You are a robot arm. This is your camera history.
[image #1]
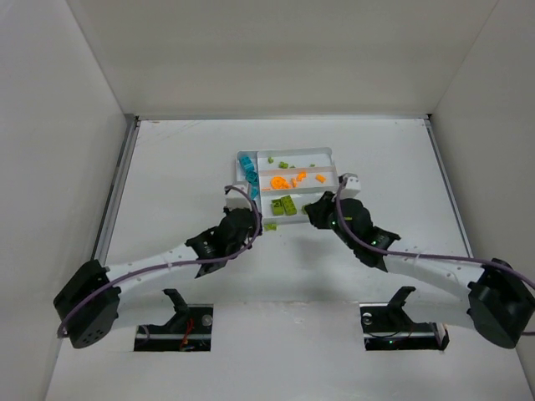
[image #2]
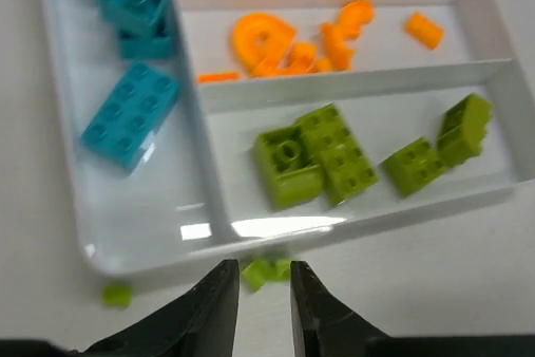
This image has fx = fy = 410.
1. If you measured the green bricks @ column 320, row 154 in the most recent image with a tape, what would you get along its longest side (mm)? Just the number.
62
